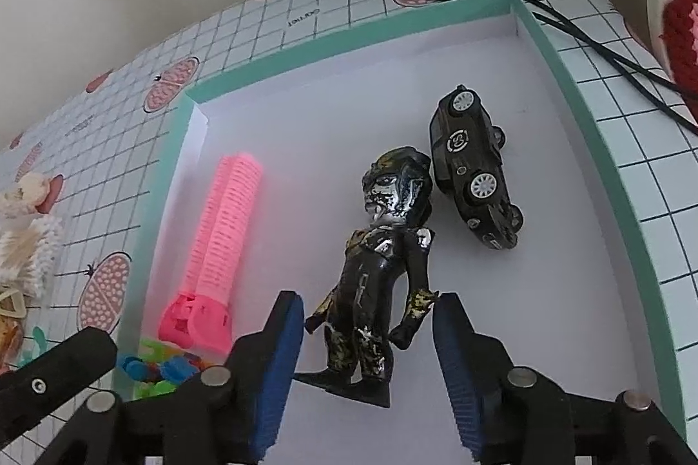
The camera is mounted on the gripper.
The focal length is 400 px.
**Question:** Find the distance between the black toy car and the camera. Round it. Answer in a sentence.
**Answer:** The camera is 15 centimetres from the black toy car.

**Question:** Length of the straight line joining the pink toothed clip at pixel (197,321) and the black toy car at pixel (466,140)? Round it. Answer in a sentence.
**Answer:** They're about 14 centimetres apart.

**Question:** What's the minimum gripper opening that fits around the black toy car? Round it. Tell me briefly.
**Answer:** Approximately 3 centimetres.

